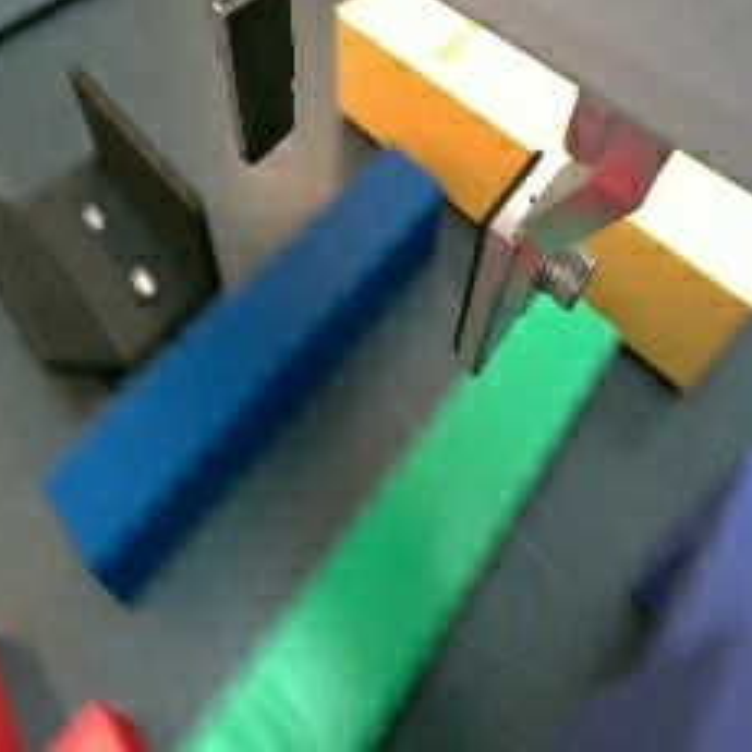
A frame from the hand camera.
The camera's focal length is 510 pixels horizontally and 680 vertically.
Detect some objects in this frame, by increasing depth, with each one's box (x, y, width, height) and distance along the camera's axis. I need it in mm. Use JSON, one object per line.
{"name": "green block", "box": [180, 301, 438, 451], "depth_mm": 162}
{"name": "blue block", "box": [46, 150, 395, 448], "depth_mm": 195}

